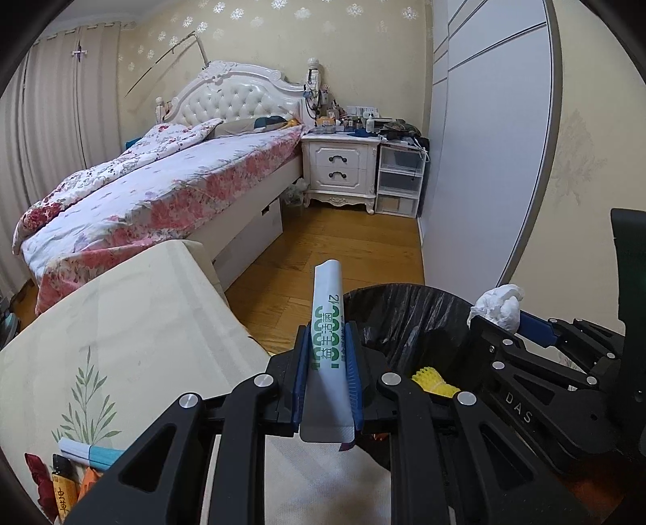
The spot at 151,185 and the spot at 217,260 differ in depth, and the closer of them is the spot at 151,185.
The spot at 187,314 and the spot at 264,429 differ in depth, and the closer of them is the spot at 264,429.
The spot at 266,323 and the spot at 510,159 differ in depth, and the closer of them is the spot at 510,159.
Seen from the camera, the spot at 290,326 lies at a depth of 100.0 centimetres.
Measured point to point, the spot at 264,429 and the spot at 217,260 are 107.2 centimetres apart.
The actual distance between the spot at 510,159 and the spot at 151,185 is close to 102.2 centimetres.
